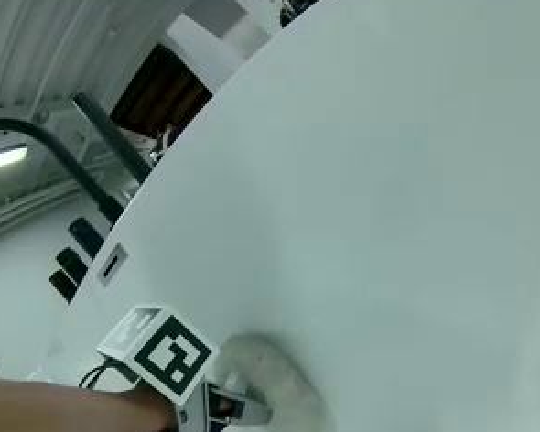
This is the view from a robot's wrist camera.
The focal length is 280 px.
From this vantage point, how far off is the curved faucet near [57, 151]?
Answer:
0.426 metres
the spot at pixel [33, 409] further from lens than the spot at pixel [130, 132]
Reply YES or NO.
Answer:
NO
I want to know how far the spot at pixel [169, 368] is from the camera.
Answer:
0.211 metres
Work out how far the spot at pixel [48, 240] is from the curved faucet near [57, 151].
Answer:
3.672 metres
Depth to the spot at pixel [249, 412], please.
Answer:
0.264 metres
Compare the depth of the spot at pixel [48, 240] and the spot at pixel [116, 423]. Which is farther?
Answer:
the spot at pixel [48, 240]
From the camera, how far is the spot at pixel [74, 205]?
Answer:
3.707 metres
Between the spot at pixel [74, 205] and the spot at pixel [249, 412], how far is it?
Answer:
4.466 metres
